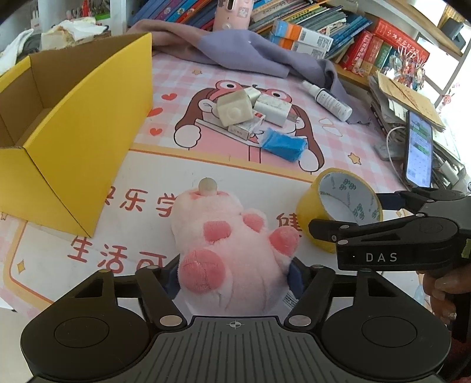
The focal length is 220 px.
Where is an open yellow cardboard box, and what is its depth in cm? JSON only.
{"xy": [76, 130], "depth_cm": 12.3}
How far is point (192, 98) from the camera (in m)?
0.317
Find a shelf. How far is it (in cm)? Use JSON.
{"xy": [358, 79], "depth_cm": 46.9}
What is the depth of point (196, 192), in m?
0.153
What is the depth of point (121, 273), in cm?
16.4
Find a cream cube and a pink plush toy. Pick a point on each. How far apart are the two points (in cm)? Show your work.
Cream cube: pixel (235, 110), depth ≈ 25.4 cm
Pink plush toy: pixel (229, 241), depth ≈ 11.7 cm
Offset across the image ≈ 13.4 cm
Depth offset = 25.4 − 11.7 = 13.7 cm
Distance = √(offset across the image² + depth offset²) = √(13.4² + 13.7²) = 19.2 cm
